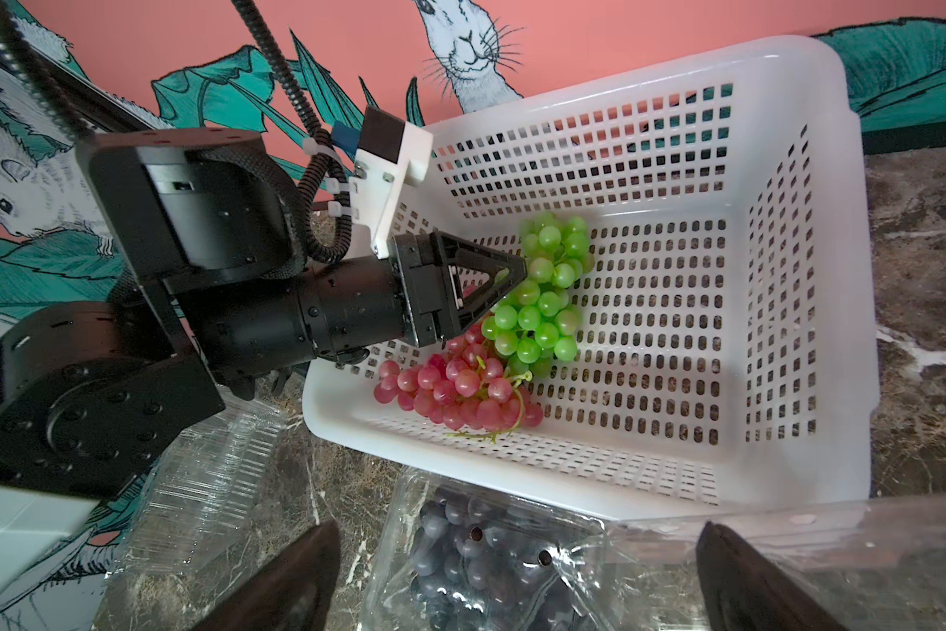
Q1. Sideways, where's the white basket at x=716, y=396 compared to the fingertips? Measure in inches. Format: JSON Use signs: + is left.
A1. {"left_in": -5.7}

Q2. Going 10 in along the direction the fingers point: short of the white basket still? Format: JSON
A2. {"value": false}

